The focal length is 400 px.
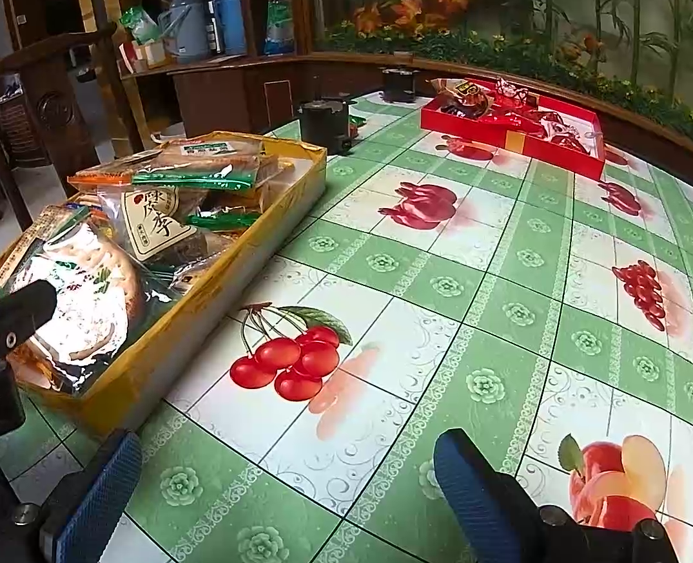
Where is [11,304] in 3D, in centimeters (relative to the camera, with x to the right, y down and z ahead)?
(-11.6, 0.5, 10.2)

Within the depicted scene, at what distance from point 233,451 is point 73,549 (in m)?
0.119

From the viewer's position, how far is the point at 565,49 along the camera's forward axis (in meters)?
1.015

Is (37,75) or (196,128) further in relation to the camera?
(196,128)

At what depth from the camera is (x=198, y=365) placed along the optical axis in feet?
0.683

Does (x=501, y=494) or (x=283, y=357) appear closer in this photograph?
(x=501, y=494)

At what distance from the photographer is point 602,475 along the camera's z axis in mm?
154

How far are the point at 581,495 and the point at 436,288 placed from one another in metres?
0.160

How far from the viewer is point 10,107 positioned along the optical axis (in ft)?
8.873

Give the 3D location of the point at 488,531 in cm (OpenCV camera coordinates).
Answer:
(3.3, 5.3, 7.0)

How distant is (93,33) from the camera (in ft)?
2.270

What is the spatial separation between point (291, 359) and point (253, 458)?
0.203 ft

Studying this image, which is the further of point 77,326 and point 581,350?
point 581,350

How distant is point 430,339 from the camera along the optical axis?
227 millimetres

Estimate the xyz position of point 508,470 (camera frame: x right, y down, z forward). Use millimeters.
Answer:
(80, 86, 161)

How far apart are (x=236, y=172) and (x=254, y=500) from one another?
19.5 cm

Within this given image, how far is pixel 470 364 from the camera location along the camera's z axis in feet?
0.696

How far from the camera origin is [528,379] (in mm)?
203

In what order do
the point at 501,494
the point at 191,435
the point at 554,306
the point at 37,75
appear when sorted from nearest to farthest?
the point at 501,494, the point at 191,435, the point at 554,306, the point at 37,75

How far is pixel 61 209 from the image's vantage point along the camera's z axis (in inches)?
8.77

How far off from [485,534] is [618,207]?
1.485 feet

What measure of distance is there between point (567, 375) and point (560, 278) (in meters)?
0.095

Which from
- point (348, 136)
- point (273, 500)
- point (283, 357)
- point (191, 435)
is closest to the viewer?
point (273, 500)
